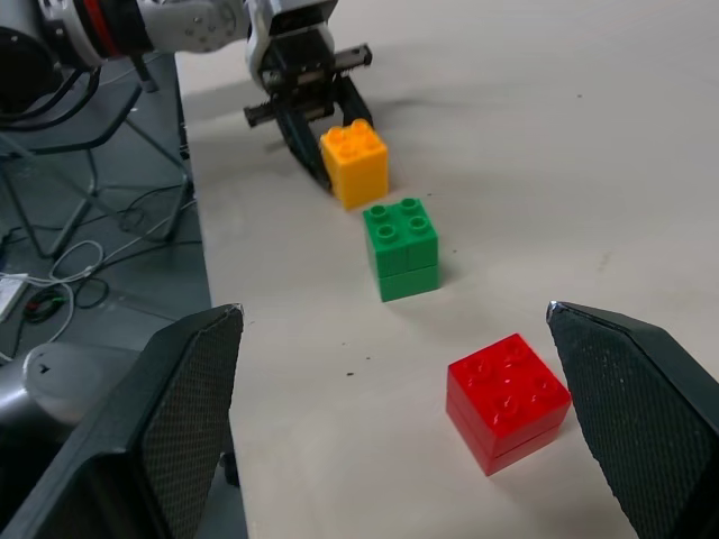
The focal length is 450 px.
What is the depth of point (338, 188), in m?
0.273
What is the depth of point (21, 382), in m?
0.319
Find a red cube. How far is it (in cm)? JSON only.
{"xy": [508, 400], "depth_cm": 14.8}
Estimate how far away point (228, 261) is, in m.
0.264
